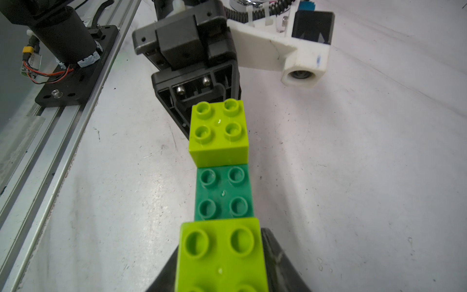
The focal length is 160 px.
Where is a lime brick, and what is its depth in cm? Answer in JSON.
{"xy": [218, 147], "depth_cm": 8.2}
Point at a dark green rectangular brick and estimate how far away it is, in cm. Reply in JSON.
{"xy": [222, 201], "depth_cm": 8.3}
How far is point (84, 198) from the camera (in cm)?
17.0
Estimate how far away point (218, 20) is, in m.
0.105
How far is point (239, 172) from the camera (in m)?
0.089
